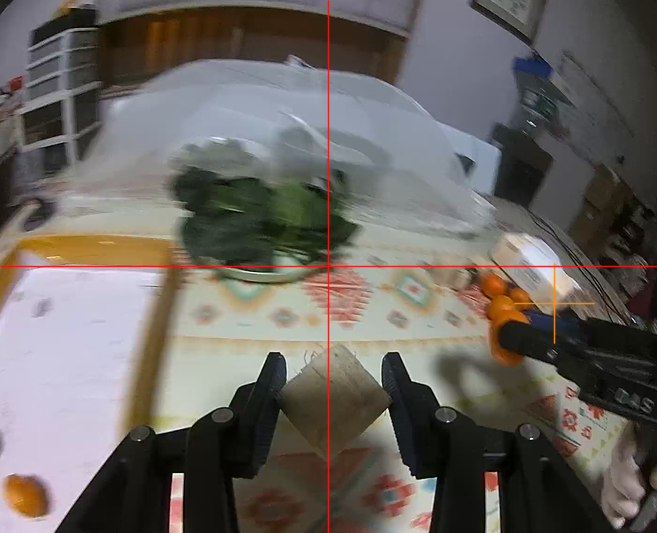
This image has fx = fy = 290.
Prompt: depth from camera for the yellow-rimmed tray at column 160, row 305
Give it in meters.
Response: 0.191 meters

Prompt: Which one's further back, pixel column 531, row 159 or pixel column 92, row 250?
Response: Pixel column 531, row 159

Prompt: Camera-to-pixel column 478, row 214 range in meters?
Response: 0.424 meters

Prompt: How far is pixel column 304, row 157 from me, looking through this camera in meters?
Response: 0.364 meters

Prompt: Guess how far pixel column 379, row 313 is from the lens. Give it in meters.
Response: 0.282 meters

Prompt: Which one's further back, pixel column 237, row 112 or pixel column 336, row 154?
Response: Pixel column 336, row 154

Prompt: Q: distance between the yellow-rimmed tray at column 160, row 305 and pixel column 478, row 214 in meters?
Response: 0.457 meters

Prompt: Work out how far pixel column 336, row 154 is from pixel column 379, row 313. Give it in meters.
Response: 0.314 meters

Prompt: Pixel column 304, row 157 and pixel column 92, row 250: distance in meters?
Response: 0.282 meters

